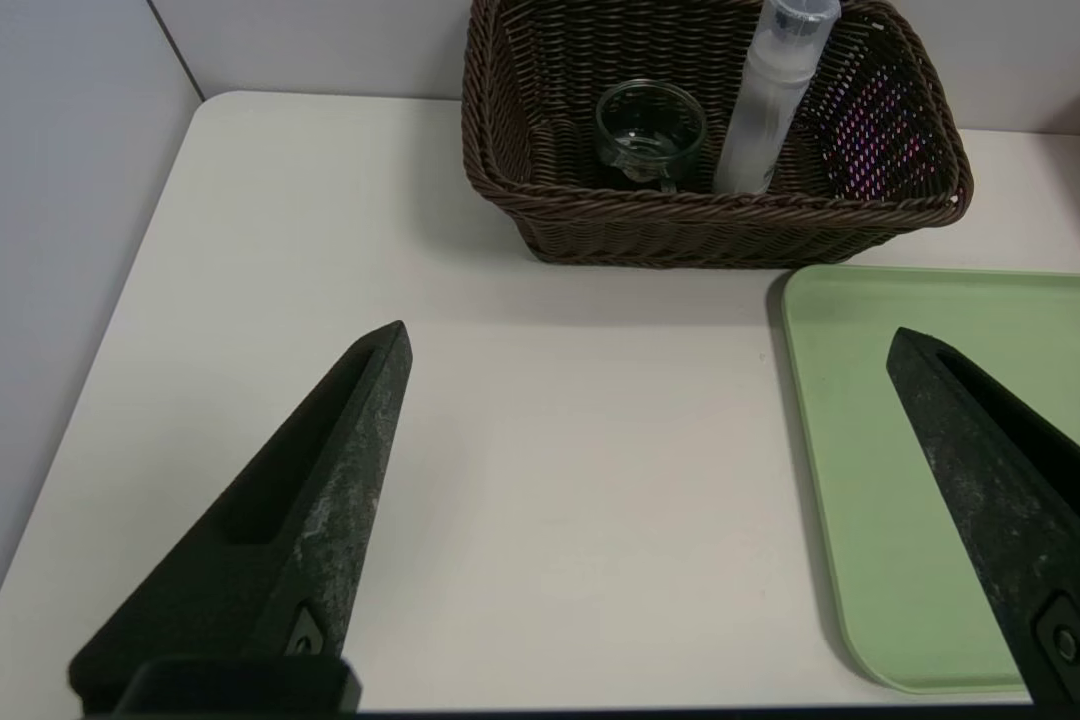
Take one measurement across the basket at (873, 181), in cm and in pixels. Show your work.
Real span ≈ 29.8 cm
Edges: (462, 134), (958, 134)
Span in pixels = 958 - 462 = 496 px
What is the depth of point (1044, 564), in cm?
7.8
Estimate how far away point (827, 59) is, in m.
0.473
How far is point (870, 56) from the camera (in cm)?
45.6
